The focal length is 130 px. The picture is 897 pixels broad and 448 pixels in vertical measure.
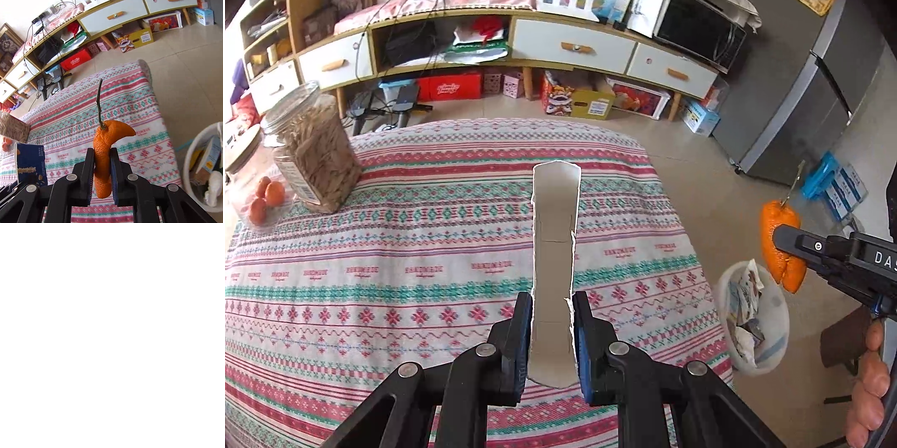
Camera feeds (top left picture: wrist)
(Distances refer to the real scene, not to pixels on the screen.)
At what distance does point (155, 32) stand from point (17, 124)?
1147mm

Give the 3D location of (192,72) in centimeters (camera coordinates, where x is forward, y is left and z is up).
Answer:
(64.1, -47.3, 23.0)

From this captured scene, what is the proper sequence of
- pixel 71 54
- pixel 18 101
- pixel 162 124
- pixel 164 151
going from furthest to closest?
1. pixel 18 101
2. pixel 71 54
3. pixel 162 124
4. pixel 164 151

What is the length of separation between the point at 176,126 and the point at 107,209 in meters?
0.47

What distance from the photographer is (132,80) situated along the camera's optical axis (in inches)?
14.28

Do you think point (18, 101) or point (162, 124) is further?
point (18, 101)

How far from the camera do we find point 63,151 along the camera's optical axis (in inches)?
13.10

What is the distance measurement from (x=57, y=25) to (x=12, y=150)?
87.6 centimetres

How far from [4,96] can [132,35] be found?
4.720 ft

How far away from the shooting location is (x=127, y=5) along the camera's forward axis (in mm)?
697

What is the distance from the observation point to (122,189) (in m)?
0.06

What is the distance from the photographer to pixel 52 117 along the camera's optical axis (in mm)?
419

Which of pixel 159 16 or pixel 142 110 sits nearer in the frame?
pixel 142 110

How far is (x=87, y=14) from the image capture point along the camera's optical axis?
722mm

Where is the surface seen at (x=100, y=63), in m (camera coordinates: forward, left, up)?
(1.007, 0.084, 0.381)

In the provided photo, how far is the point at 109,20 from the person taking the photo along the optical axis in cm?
78.2

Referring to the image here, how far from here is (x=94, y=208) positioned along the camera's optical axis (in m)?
0.22

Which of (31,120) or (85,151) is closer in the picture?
(85,151)

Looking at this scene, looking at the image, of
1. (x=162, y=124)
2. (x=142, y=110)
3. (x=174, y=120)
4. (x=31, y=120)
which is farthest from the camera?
(x=174, y=120)

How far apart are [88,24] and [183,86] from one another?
74.4 cm

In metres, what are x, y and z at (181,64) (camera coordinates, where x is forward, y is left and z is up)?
(0.697, -0.433, 0.292)

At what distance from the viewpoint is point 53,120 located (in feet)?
1.34

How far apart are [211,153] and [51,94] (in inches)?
45.75
